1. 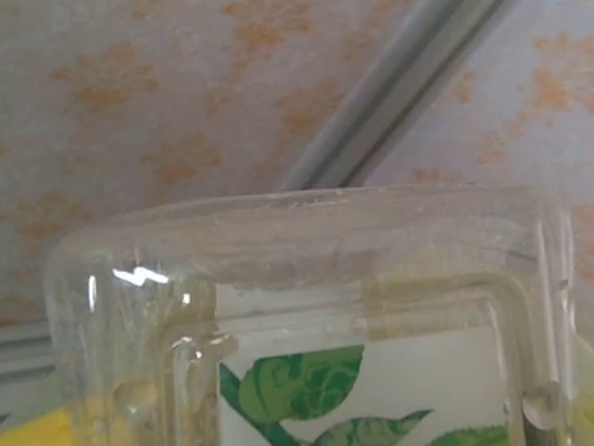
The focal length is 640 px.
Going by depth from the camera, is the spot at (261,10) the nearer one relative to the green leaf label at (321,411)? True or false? False
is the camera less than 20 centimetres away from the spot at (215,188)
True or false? False
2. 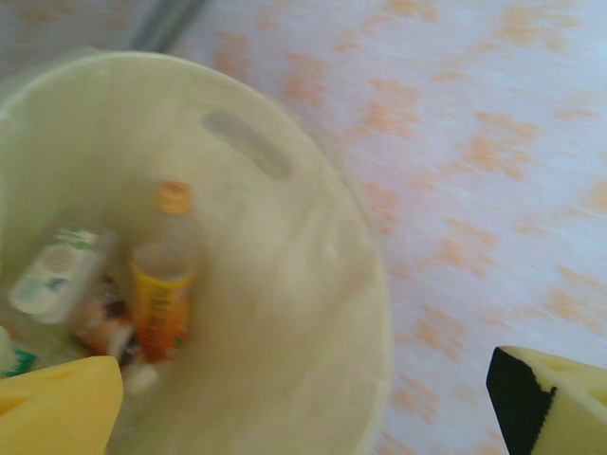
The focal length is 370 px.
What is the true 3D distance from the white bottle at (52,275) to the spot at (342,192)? About 25.0 centimetres apart.
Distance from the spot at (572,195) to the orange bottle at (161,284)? Estimated: 35.0 centimetres.
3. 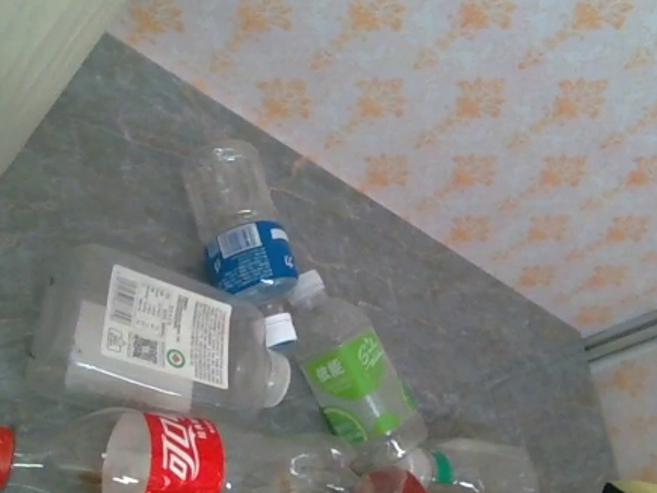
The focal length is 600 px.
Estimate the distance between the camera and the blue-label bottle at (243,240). I'd estimate 42.8 centimetres.
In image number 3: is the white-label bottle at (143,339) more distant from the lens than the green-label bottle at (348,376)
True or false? False
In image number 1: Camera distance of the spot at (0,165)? The depth is 37.7 centimetres.
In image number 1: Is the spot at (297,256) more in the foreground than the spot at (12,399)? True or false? True
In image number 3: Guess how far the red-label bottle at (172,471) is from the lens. Around 29.7 centimetres.
